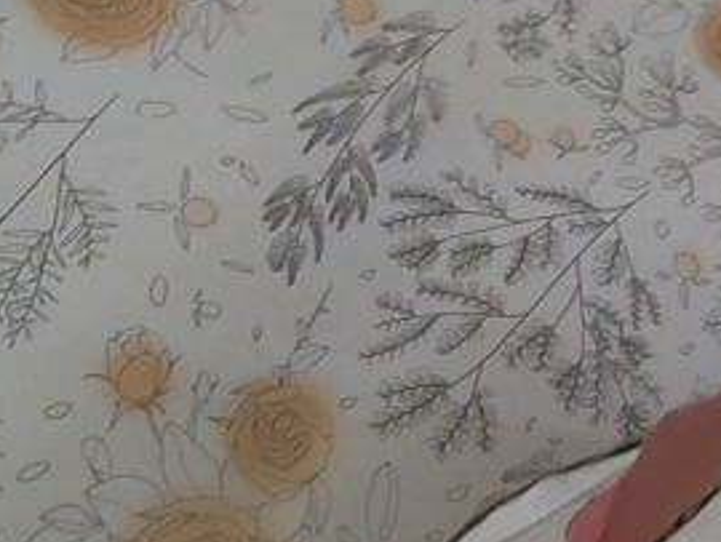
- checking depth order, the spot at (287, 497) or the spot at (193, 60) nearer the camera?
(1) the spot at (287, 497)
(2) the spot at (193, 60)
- 1
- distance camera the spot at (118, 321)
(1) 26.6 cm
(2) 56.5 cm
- 1
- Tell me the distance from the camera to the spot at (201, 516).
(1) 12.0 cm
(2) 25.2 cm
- 2
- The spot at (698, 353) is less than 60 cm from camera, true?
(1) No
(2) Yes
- 2
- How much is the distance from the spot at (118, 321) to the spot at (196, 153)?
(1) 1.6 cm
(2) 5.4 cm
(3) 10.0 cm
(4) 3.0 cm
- 2
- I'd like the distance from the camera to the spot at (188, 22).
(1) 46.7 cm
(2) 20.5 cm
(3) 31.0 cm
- 3
